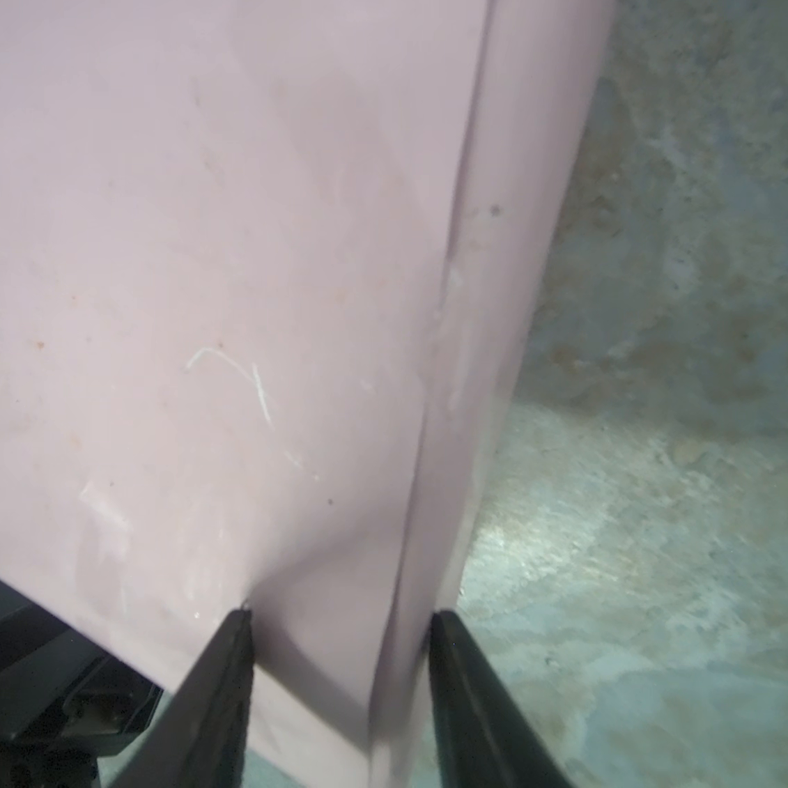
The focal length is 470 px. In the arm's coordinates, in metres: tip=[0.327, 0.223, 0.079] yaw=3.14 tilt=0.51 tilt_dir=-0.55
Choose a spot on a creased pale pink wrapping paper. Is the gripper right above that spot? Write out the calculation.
Creased pale pink wrapping paper: pixel (227, 168)
Spot straight below the gripper: (352, 637)
Error right in the picture: about -0.016 m
Error up in the picture: about 0.083 m
Picture right, in the arm's axes = (cos(yaw), sin(yaw)) = (cos(3.14), sin(3.14)) = (-1.000, 0.002)
Picture up, in the arm's axes = (-sin(yaw), cos(yaw)) = (-0.002, -1.000)
Move = error right * picture right + error up * picture up = -0.016 * (-1.000, 0.002) + 0.083 * (-0.002, -1.000) = (0.016, -0.083) m
Target = tip + move = (0.327, 0.223) + (0.016, -0.083) = (0.343, 0.140) m
Length of the move = sqrt(0.016^2 + (-0.083)^2) = 0.085 m
Lined up (within 0.02 m)? 0.085 >= 0.02, so no
